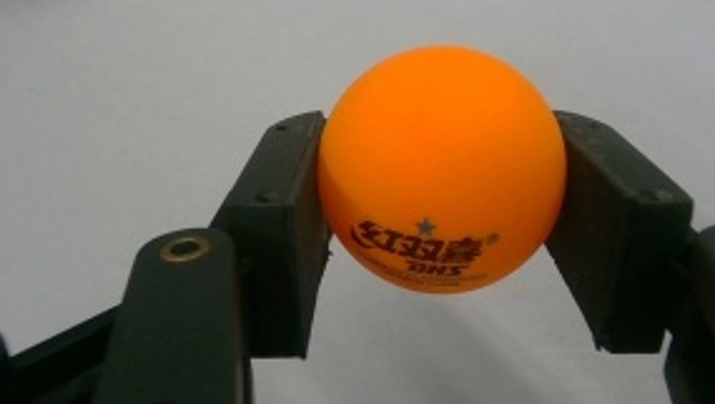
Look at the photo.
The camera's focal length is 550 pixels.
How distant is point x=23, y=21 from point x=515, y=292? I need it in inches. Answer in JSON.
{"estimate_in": 10.7}
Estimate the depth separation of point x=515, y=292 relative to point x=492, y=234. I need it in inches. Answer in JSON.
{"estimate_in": 2.7}
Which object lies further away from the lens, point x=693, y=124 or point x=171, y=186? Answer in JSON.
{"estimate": "point x=171, y=186"}
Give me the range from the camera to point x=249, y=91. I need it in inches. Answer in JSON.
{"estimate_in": 8.5}
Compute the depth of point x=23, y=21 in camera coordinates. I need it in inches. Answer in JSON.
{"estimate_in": 11.0}
